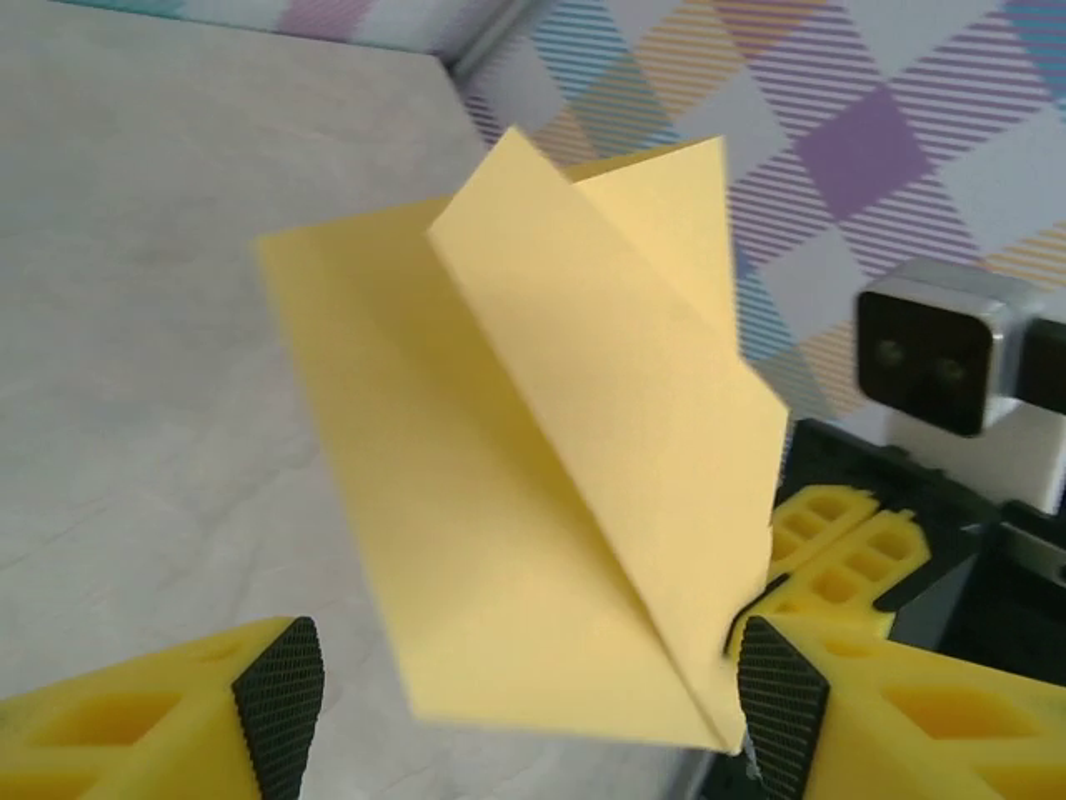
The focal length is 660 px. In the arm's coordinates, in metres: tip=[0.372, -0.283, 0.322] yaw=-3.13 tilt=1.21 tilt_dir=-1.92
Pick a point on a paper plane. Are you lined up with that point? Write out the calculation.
Paper plane: at (550, 484)
Where the gripper would land, going straight down: (33, 788)
Offset right in the image ≈ 0.019 m
Offset up in the image ≈ 0.039 m
Image right, in the arm's axes = (cos(yaw), sin(yaw)) = (cos(-3.13), sin(-3.13)) = (-1.000, -0.012)
Image up, in the arm's axes = (-sin(yaw), cos(yaw)) = (0.012, -1.000)
Move = offset right * image right + offset up * image up = 0.019 * (-1.000, -0.012) + 0.039 * (0.012, -1.000) = (-0.019, -0.039) m
New position = tip + move = (0.372, -0.283) + (-0.019, -0.039) = (0.353, -0.322) m
Distance to move = sqrt((-0.019)^2 + (-0.039)^2) = 0.043 m
Lined up (within 0.02 m)? 0.043 >= 0.02, so no
